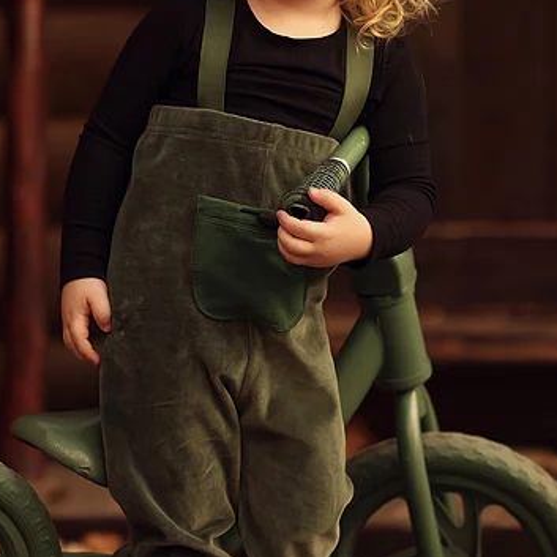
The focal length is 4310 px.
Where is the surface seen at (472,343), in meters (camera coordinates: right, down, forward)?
(0.47, 0.16, 10.49)

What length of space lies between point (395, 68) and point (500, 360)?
3691 millimetres

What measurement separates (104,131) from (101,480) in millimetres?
552

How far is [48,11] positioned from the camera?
11.1 m

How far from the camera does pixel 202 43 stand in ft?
21.9

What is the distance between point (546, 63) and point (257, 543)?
14.2 feet

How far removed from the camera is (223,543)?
22.0 ft

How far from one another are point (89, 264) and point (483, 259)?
417cm

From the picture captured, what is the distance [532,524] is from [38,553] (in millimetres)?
858

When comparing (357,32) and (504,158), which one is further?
(504,158)

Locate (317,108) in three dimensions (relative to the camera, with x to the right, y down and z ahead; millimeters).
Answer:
(61, -264, 6680)

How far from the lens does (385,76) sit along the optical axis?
681 cm

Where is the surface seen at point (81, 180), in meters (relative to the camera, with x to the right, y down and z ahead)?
(-0.31, -0.15, 6.79)

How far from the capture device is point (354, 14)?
6797 millimetres

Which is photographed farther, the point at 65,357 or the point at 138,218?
the point at 65,357

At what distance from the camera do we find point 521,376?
11.1 meters

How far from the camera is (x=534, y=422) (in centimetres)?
1105

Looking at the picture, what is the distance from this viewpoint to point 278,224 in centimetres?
648

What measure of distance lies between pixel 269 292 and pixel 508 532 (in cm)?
254

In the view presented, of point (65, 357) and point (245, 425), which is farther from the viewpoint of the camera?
point (65, 357)

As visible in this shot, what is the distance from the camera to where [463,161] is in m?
10.9
